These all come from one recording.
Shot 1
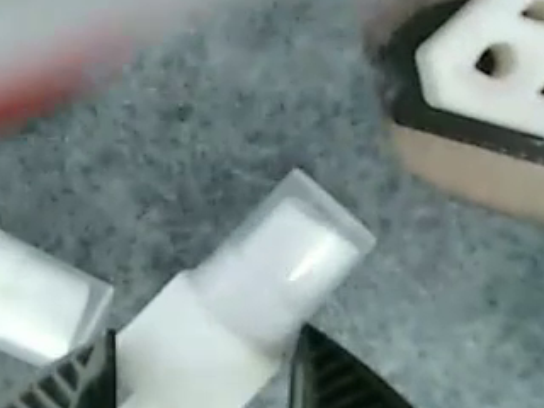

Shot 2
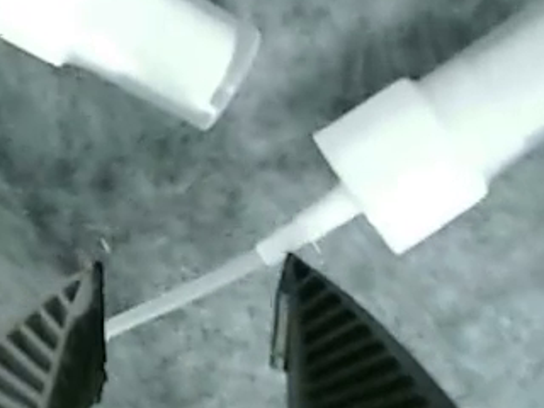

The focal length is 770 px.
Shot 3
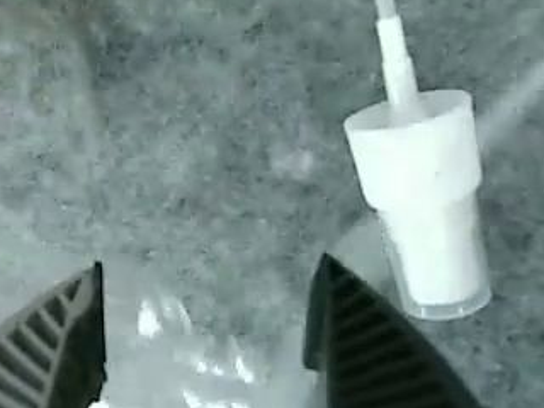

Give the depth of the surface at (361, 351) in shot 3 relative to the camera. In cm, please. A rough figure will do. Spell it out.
Eleven centimetres.

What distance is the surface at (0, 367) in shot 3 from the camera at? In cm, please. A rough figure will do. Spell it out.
Ten centimetres.

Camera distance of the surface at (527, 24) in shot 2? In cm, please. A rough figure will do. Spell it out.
Thirteen centimetres.

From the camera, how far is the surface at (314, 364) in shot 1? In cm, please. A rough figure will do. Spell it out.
Eleven centimetres.

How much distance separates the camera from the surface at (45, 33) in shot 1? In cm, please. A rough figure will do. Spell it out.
Thirteen centimetres.

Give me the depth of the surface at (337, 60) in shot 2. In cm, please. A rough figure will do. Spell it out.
Thirteen centimetres.

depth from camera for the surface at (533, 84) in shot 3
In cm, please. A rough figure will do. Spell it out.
Fifteen centimetres.

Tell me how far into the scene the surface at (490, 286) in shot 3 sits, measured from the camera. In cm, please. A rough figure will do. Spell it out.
Seventeen centimetres.

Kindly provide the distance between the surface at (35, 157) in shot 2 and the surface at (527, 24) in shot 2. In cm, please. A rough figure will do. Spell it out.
Nine centimetres.

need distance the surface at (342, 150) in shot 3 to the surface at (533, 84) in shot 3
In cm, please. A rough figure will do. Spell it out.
Four centimetres.

